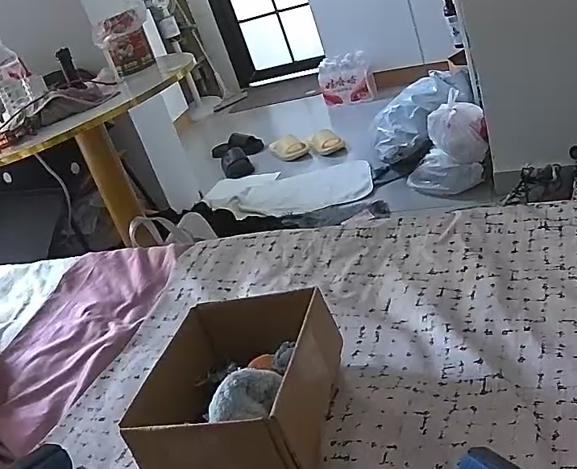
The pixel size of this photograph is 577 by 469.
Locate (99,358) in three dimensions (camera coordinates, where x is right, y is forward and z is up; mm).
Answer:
(-263, 797, -169)

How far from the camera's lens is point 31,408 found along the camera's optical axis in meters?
0.727

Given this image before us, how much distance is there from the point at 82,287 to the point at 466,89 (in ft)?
4.447

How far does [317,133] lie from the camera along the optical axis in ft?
8.153

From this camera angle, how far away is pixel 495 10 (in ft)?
4.875

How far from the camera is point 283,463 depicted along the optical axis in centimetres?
45.9

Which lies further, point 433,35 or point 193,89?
point 193,89

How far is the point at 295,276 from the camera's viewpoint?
2.693 ft

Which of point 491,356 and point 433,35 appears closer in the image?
point 491,356

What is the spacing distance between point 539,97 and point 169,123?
1306mm

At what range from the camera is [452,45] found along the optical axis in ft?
8.864

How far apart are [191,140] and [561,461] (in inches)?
110.02

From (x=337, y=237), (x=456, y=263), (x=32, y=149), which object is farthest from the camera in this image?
(x=32, y=149)

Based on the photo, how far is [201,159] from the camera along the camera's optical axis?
9.022ft

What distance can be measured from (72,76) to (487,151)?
46.88 inches

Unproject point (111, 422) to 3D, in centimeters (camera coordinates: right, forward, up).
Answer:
(-20.7, 65.9, -21.8)

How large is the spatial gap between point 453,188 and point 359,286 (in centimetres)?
113.0

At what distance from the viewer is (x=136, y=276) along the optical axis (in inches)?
38.34

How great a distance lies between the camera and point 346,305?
72.9 centimetres

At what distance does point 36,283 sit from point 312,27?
268.9 centimetres

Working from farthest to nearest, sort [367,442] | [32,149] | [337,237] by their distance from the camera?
[32,149], [337,237], [367,442]

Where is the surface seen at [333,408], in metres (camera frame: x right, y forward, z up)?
(0.045, 0.576, -0.170)

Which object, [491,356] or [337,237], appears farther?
[337,237]
